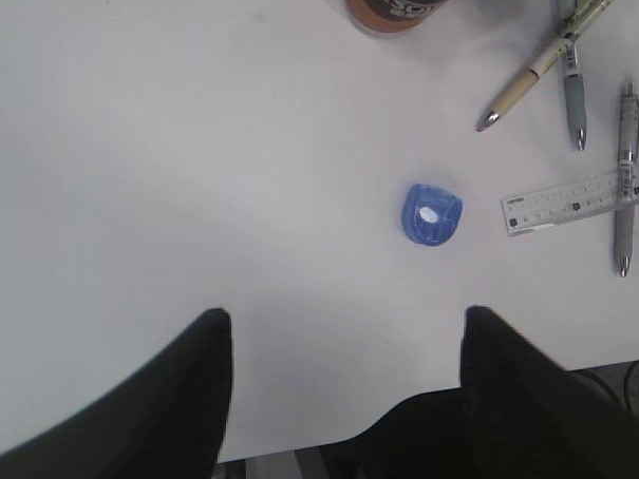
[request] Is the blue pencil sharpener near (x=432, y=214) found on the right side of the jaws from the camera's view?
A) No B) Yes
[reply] B
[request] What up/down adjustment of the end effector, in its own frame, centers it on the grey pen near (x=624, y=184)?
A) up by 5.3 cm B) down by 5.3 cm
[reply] B
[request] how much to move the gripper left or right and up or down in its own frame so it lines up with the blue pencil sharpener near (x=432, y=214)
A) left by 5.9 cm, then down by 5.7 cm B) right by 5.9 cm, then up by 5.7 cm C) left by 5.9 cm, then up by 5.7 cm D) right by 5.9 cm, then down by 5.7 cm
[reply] D
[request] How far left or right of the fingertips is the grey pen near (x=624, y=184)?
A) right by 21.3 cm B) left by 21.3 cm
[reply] A
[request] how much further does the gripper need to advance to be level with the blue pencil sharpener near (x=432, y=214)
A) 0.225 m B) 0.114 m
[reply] A
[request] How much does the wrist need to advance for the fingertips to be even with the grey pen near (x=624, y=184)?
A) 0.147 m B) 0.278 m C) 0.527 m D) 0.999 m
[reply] B
